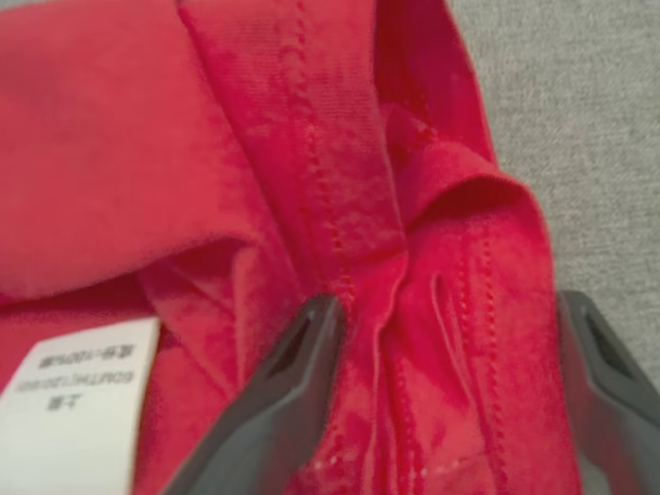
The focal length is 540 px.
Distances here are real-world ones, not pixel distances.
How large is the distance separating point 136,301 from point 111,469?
0.032m

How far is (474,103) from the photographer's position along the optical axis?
0.106 m

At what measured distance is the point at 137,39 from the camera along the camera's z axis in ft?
0.349

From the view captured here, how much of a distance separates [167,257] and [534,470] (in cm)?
7.3

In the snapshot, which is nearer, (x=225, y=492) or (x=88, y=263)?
(x=225, y=492)

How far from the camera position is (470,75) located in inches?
4.13

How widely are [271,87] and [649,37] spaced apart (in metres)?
0.087

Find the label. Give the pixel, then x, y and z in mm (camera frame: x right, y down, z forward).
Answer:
(60,413), at (-44, 27, 95)

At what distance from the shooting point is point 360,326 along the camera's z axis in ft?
0.318

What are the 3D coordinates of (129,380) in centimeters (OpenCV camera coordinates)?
(-3.3, 2.3, 9.6)

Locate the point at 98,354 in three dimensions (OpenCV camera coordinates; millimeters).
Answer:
(-41, 19, 102)

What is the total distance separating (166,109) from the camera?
100 mm

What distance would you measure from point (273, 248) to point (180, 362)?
27 millimetres

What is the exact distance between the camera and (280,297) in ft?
0.322

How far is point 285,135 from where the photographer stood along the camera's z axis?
0.313ft

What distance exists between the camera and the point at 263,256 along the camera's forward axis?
0.310 ft

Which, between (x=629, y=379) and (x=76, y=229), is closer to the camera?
(x=629, y=379)
